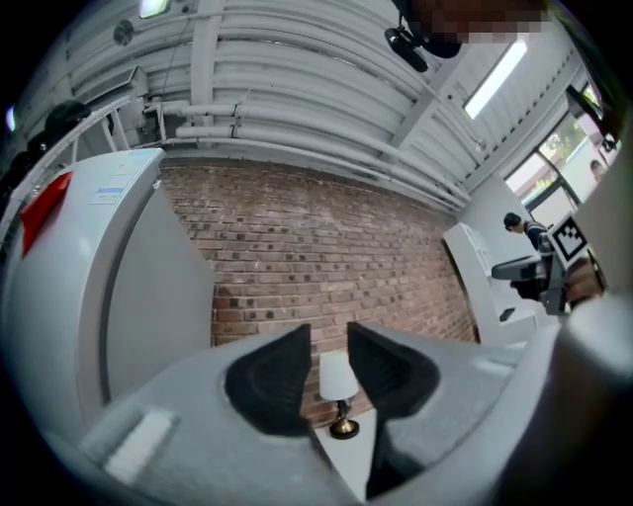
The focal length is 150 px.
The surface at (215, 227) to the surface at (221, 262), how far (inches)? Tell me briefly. Looks like 8.6 inches.
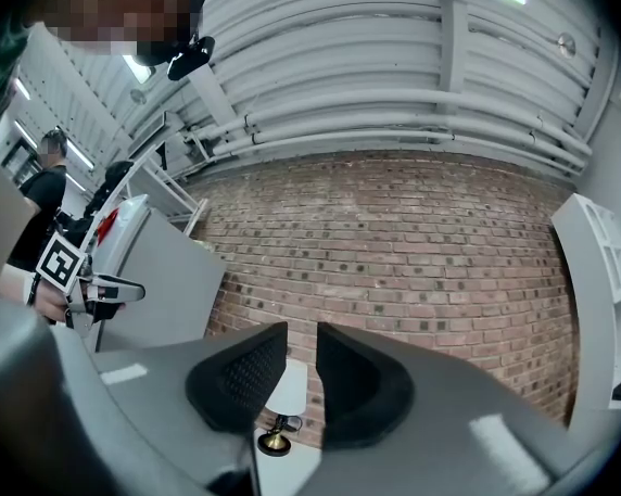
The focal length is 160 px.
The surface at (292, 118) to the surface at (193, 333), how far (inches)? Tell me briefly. Looks like 63.3 inches.
